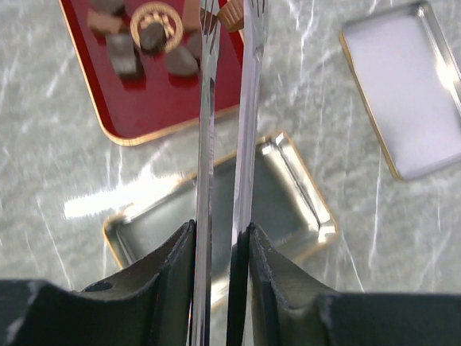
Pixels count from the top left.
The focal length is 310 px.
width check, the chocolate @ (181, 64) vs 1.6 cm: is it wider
Yes.
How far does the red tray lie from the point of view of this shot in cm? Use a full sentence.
The depth of the red tray is 32.8 cm.
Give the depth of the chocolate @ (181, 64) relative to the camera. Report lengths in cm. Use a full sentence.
From where the picture was taken, the chocolate @ (181, 64) is about 31.6 cm away.
